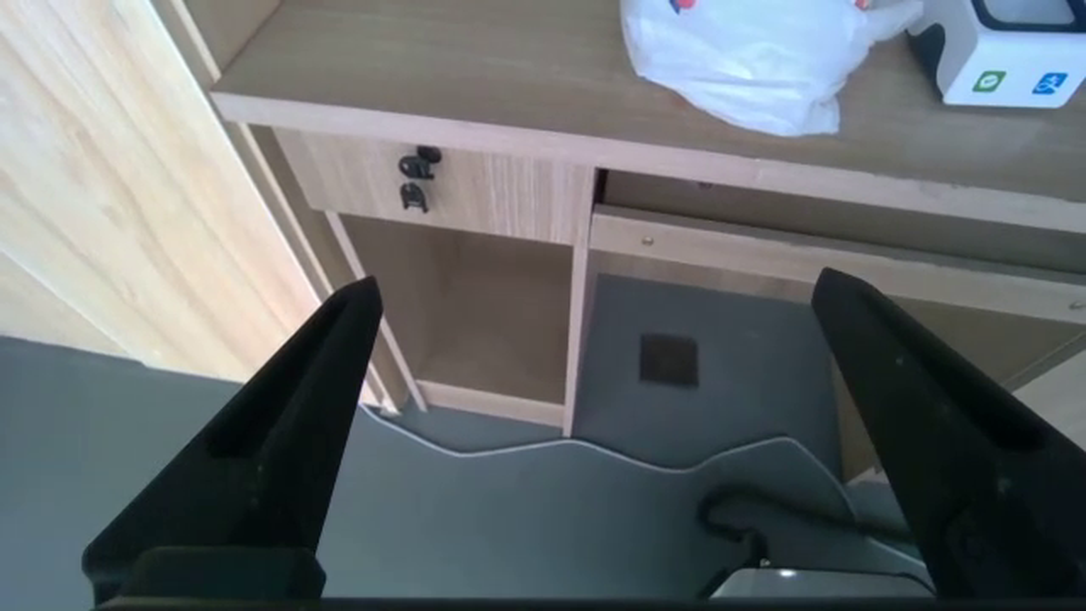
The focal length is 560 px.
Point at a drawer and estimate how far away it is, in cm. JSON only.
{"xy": [496, 194], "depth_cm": 47.5}
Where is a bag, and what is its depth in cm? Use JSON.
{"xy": [759, 58], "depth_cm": 34.8}
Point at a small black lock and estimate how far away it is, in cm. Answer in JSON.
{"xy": [413, 196], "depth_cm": 46.6}
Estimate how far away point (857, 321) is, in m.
0.110
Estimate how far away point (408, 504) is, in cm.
89.2
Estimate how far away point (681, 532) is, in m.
0.868
